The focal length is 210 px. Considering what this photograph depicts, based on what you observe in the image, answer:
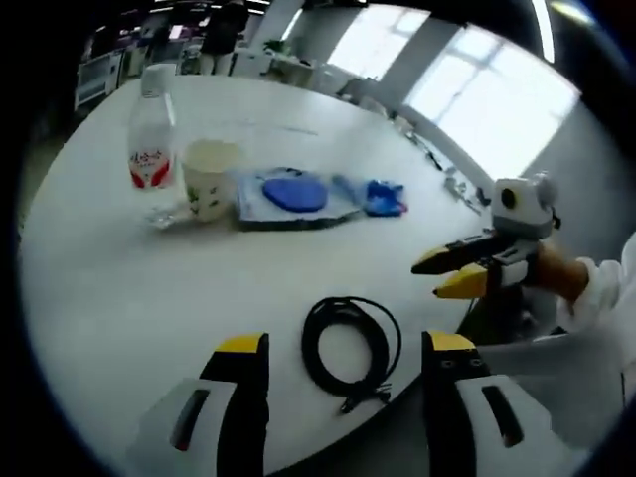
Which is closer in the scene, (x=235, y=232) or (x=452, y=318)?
(x=235, y=232)

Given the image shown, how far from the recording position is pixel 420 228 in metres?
0.462

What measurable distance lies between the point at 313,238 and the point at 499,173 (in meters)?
2.422

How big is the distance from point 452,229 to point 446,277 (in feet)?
0.803

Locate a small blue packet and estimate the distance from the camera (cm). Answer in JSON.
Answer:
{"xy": [383, 198], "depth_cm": 43.3}

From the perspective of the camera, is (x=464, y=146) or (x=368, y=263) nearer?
(x=368, y=263)

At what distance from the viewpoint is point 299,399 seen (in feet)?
0.509

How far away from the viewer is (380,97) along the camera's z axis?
2354mm

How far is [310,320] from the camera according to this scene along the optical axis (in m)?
0.206

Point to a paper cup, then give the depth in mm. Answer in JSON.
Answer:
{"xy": [209, 177], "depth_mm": 169}

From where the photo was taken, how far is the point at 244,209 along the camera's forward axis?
0.790 ft

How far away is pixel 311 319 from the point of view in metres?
0.207

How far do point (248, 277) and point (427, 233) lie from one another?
0.405 metres

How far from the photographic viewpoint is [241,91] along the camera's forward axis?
1.778ft

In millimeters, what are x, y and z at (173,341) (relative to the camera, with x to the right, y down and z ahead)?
(-148, 86, 131)

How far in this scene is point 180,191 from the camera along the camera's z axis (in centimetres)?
22.3

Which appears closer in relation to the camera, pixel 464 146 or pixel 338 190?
pixel 338 190

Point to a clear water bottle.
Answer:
(151, 144)

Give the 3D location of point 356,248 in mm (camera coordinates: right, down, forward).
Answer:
(27, 5, 316)

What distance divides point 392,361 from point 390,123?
145.2 centimetres

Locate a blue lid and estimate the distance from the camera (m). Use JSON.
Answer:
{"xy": [295, 196], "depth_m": 0.304}
